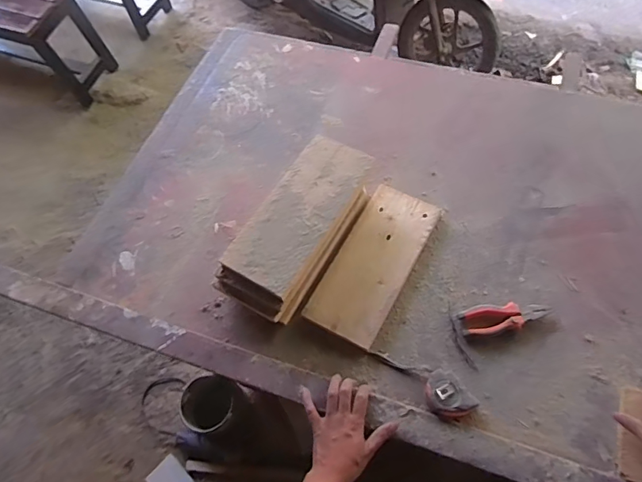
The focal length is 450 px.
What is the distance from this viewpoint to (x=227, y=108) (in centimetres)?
114.6

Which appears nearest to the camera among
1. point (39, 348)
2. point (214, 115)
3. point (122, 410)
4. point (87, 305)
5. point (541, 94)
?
point (87, 305)

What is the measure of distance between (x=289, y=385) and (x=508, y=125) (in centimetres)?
71.4

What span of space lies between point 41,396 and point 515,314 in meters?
1.80

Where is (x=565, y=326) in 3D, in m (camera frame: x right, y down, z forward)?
(0.438, 0.153, 0.785)

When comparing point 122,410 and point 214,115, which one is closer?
point 214,115

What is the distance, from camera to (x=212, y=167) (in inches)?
42.44

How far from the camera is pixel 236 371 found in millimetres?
805

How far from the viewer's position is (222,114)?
3.737 feet

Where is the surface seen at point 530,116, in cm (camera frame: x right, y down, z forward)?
(46.4, -27.5, 97.5)

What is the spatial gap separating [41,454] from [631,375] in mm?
1959

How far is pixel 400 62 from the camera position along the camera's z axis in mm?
1126

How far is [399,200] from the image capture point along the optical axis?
0.93 metres

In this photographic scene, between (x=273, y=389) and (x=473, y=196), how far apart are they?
0.55 meters

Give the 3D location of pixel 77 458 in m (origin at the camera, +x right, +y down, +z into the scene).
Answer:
(-0.876, 0.784, 1.699)

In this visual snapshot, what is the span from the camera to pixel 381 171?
3.308 feet

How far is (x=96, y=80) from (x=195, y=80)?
165.2 cm

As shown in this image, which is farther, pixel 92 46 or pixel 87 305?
pixel 92 46

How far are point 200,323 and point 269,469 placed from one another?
0.90m

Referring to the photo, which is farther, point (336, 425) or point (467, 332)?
point (467, 332)

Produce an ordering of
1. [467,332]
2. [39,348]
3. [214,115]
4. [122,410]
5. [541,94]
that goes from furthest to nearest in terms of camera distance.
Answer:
1. [39,348]
2. [122,410]
3. [214,115]
4. [541,94]
5. [467,332]

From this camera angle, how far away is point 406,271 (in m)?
0.86

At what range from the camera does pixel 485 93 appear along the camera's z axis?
1010 mm
